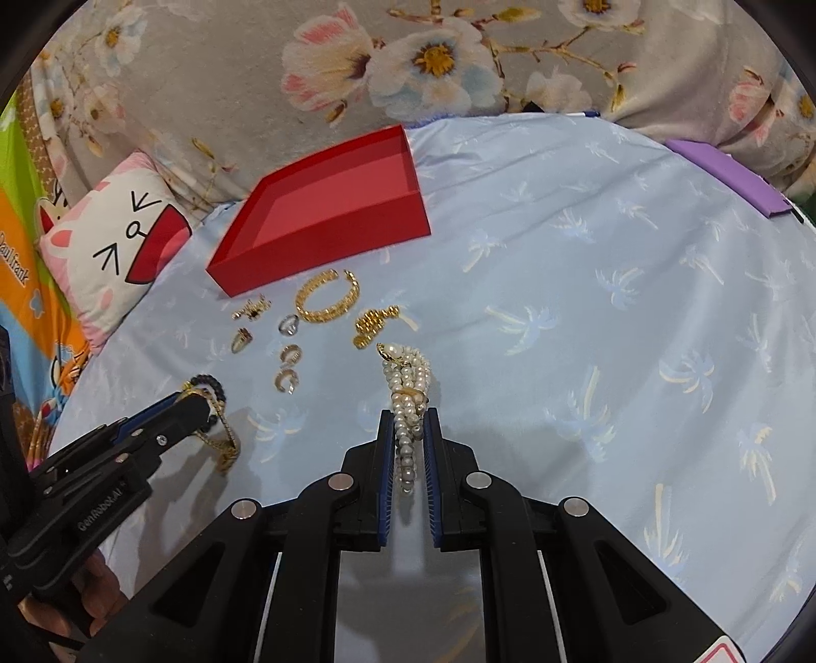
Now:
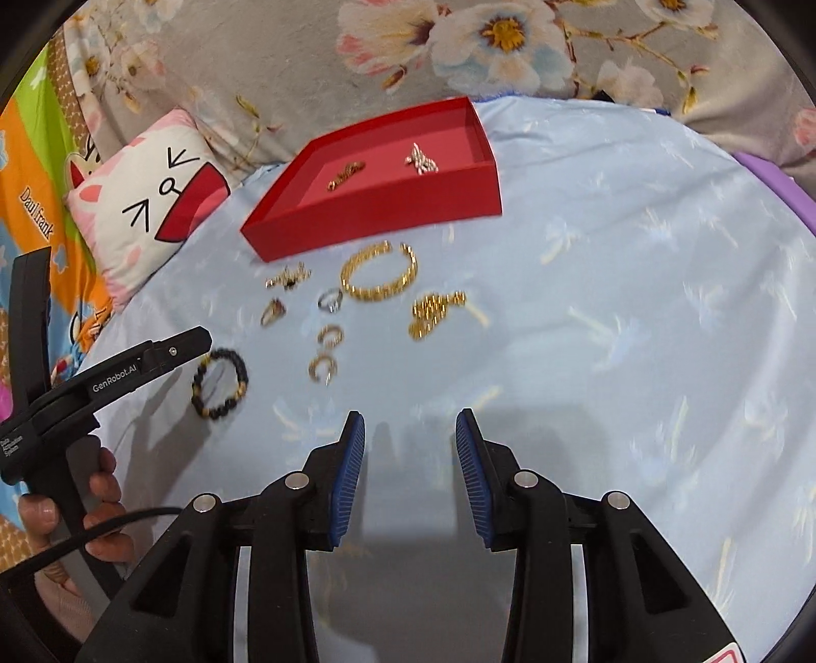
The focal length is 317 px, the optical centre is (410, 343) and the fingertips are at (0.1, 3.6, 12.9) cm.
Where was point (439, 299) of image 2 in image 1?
[377, 314]
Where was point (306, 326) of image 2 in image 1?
[270, 348]
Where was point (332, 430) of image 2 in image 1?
[297, 429]
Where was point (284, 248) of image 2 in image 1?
[246, 283]
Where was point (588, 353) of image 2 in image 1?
[502, 342]
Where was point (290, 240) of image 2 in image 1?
[251, 276]
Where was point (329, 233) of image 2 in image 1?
[283, 266]
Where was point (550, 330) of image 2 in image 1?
[470, 327]
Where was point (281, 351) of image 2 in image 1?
[250, 371]
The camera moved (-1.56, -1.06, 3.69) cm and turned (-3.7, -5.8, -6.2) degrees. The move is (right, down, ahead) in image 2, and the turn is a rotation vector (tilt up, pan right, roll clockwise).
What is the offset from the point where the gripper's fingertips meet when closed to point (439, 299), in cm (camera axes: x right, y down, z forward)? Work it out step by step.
Same point in image 1: (377, 314)
Lens distortion: small
With the camera's turn undone = (377, 314) rotated by (3.7, 5.8, 6.2) degrees = (413, 292)
Shift in x = 413 - 439 = -26 px
Pixels from centre = 413 - 410 = 3 px
Depth = (focal length * move right - pixels from centre * move ahead) / shift = (317 * (-1.56) - 3 * 3.69) / (-26) = (-494.52 - 11.07) / (-26) = -505.59 / (-26) = 19.4 cm
Right of the camera = (x - centre x) * depth / focal length = (439 - 410) * 19.4 / 317 = 1.8 cm
Down from the camera = (y - centre y) * depth / focal length = (299 - 343) * 19.4 / 317 = -2.7 cm
Offset = (right, down, depth) - fingertips = (1.8, -2.7, 19.4) - (0.1, 3.6, 12.9) = (1.7, -6.3, 6.5) cm
Would the fingertips close on that exact spot? no
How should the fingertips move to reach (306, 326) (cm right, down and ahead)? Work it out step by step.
Same point in image 1: (270, 348)
Lens distortion: small
With the camera's turn undone = (270, 348) rotated by (3.7, 5.8, 6.2) degrees = (308, 315)
Shift in y = 315 - 326 = -11 px
Pixels from centre = 315 - 343 = -28 px
Depth = (focal length * move down - pixels from centre * move ahead) / shift = (317 * (-1.06) - (-28) * 3.69) / (-11) = (-336.02 - (-103.32)) / (-11) = -232.7 / (-11) = 21.2 cm
Right of the camera: about -7.2 cm
Down from the camera: about -1.1 cm
Offset = (right, down, depth) - fingertips = (-7.2, -1.1, 21.2) - (0.1, 3.6, 12.9) = (-7.3, -4.7, 8.3) cm
Would the fingertips close on that exact spot? no
